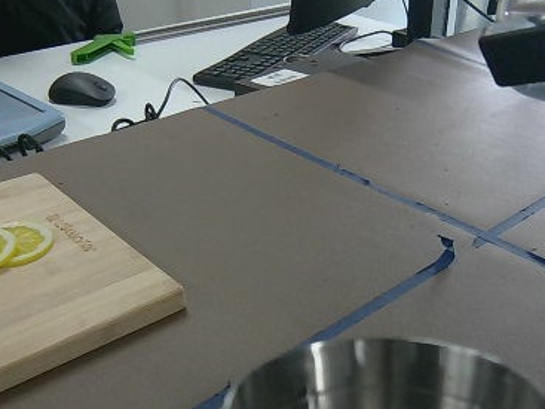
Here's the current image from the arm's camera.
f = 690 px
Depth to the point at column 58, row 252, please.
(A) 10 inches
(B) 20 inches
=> B
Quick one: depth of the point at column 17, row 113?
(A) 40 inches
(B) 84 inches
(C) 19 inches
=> A
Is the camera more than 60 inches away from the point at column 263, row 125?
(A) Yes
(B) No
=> B
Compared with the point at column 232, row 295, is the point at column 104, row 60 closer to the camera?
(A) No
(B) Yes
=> A
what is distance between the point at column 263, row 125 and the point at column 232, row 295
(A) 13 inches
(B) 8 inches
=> A
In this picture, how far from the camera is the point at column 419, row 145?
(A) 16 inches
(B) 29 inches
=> B
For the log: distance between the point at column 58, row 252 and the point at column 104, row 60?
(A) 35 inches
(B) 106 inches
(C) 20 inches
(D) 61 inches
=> A
